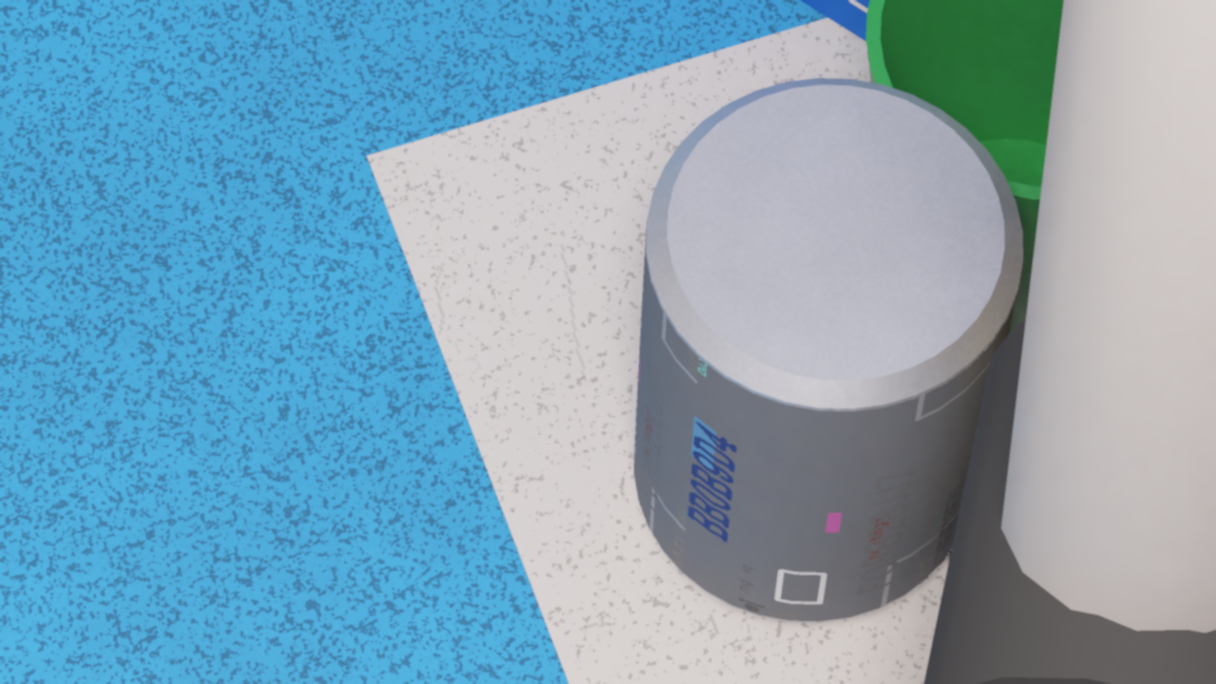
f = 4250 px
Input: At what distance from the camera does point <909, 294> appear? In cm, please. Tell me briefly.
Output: Depth: 82.3 cm.
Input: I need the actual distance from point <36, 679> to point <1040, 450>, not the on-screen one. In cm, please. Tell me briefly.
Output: Roughly 30.7 cm in a straight line.
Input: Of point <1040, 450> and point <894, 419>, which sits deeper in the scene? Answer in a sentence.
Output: Point <894, 419> is the more distant one.
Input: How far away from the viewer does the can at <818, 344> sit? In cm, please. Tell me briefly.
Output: Looks like 81.7 cm.
